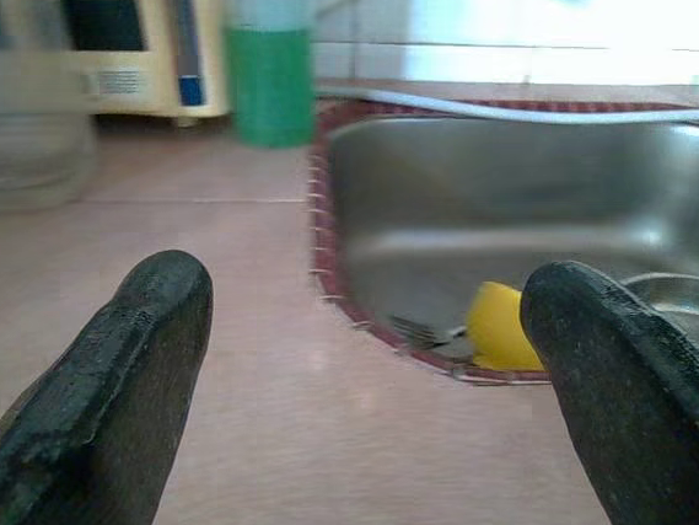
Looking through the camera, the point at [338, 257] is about 256 mm away.
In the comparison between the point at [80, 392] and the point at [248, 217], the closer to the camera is the point at [80, 392].
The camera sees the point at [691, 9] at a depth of 517 mm.
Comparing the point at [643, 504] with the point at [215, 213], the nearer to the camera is the point at [643, 504].
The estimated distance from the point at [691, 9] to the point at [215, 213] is 552 mm.
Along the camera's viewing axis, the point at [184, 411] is 86 mm out.
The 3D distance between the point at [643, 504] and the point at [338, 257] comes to 196 mm.
